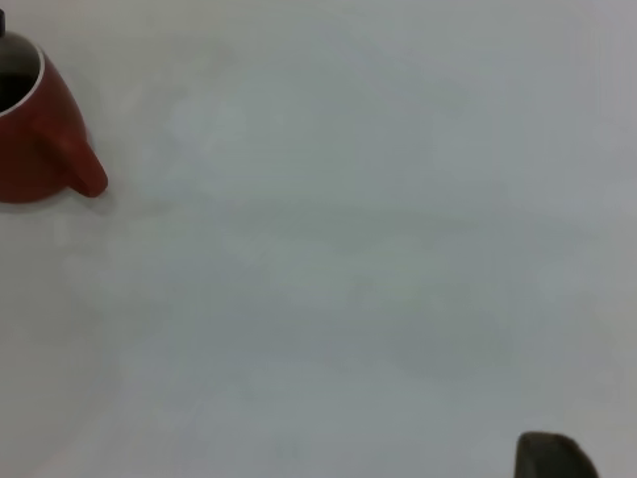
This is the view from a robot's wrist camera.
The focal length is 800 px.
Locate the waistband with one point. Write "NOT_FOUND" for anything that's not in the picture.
NOT_FOUND
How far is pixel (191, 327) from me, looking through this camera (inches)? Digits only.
20.7
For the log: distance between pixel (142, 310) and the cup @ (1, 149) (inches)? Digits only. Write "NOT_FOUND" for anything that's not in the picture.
5.3
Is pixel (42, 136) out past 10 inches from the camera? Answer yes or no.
Yes
